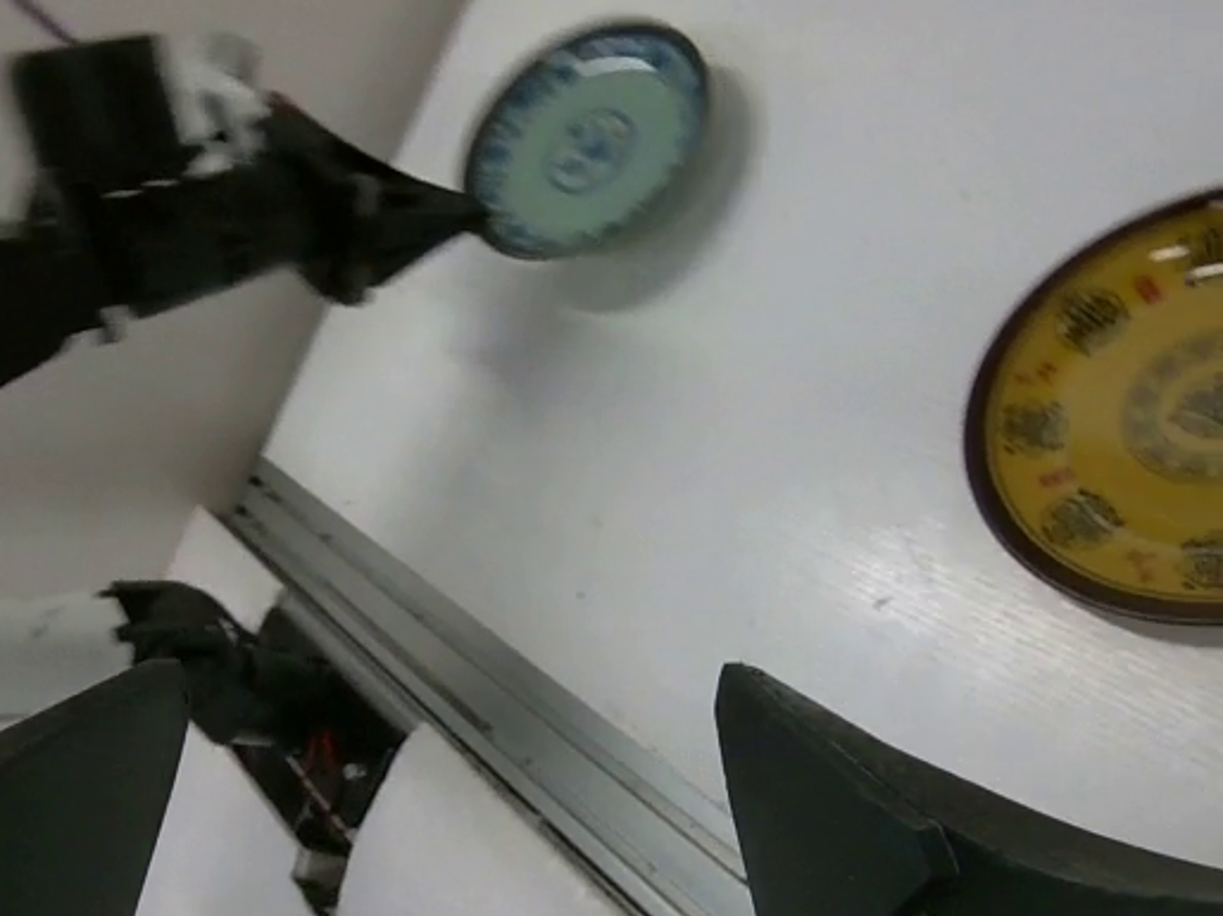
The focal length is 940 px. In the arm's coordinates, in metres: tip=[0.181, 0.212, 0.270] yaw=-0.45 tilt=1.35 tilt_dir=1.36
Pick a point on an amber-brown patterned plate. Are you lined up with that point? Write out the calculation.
Amber-brown patterned plate: pixel (1093, 429)
Where the gripper would land if lowered straight down: (1024, 817)
Gap right in the picture ≈ 0.048 m
Gap up in the picture ≈ 0.131 m
Picture right, in the arm's axes = (cos(yaw), sin(yaw)) = (cos(-0.45), sin(-0.45)) = (0.900, -0.435)
Picture up, in the arm's axes = (-sin(yaw), cos(yaw)) = (0.435, 0.900)
Move = gap right × picture right + gap up × picture up = 0.048 × (0.900, -0.435) + 0.131 × (0.435, 0.900) = (0.100, 0.097) m
New position = tip + move = (0.181, 0.212) + (0.100, 0.097) = (0.281, 0.309) m
Length of the move = √(0.100² + 0.097²) = 0.139 m
Lined up (within 0.02 m)? 0.139 ≥ 0.02, so no
